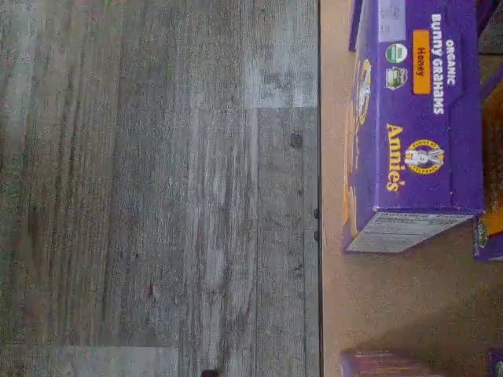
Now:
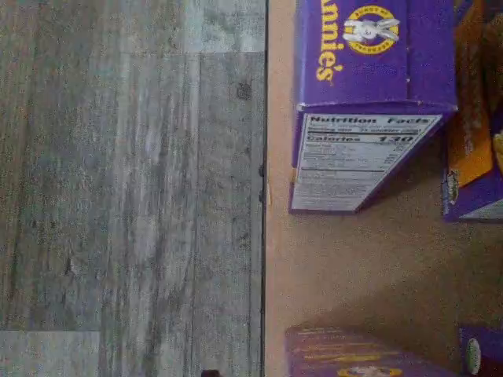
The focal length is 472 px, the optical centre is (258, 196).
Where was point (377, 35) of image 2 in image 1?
[428, 161]
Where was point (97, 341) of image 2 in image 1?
[176, 356]
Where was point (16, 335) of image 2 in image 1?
[108, 350]
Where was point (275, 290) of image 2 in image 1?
[331, 317]
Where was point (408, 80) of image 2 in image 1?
[451, 193]
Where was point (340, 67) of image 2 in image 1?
[403, 182]
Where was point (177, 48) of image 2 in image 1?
[238, 104]
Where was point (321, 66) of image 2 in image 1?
[389, 181]
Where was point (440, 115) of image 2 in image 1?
[473, 215]
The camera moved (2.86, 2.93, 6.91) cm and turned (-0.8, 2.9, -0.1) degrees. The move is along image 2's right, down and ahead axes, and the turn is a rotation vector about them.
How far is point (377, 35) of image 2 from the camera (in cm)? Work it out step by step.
Match in image 1: (428, 161)
Lens distortion: small
Without the rotation = (428, 161) rotated by (0.8, -2.9, 0.1) degrees = (402, 155)
Disparity in y = 155 - 35 = 120 px
Pixels from centre = 155 - 196 = -41 px
Depth = (focal length * move down - pixels from centre * move ahead) / disparity = (472 * 2.93 - (-41) * 6.91) / 120 = (1382.96 - (-283.31)) / 120 = 1666.27 / 120 = 13.9 cm
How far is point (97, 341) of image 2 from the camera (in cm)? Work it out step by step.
Match in image 1: (176, 356)
Lens distortion: small
Without the rotation = (176, 356) rotated by (0.8, -2.9, 0.1) degrees = (151, 350)
Disparity in x = 151 - 97 = 54 px
Pixels from centre = 151 - 258 = -107 px
Depth = (focal length * move right - pixels from centre * move ahead) / disparity = (472 * 2.86 - (-107) * 6.91) / 54 = (1349.92 - (-739.37)) / 54 = 2089.29 / 54 = 38.7 cm
